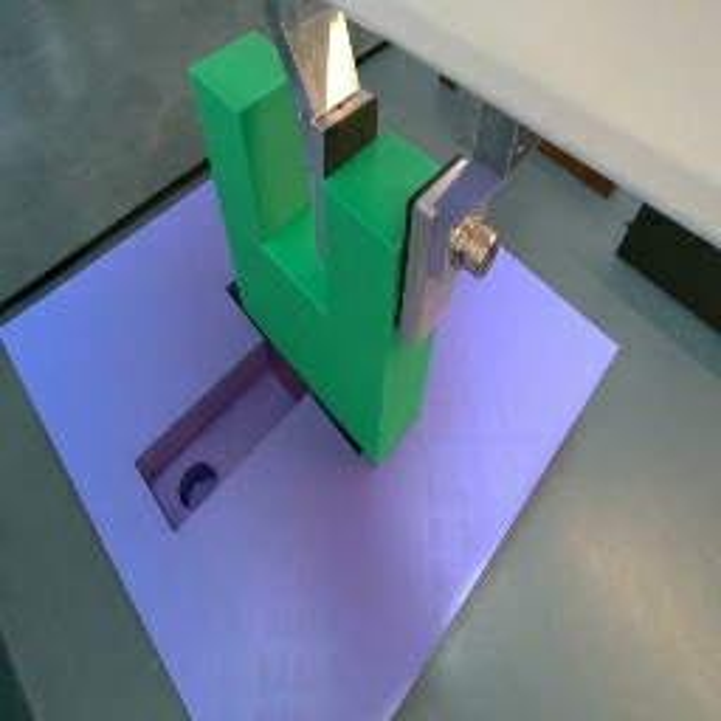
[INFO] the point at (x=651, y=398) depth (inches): 11.0
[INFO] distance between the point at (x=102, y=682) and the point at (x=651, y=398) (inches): 13.1
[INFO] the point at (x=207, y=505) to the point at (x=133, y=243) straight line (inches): 5.2
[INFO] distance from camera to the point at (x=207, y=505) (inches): 7.4
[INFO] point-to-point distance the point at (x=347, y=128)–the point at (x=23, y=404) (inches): 9.8
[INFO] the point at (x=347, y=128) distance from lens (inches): 5.2
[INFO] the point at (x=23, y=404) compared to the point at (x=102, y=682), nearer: point at (x=102, y=682)
